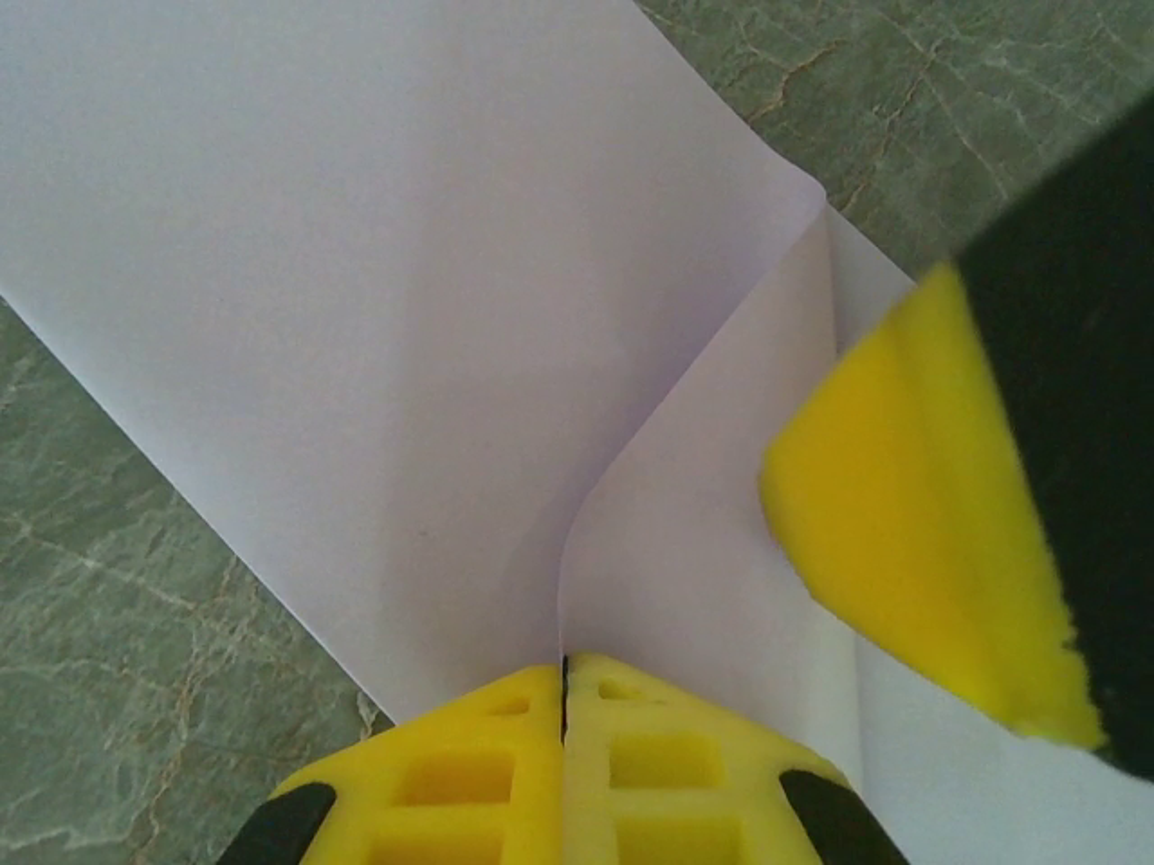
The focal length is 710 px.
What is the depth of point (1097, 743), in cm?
4.7
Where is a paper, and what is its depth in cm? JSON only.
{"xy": [383, 265], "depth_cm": 9.8}
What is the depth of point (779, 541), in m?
0.09
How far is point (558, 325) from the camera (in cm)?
10.2
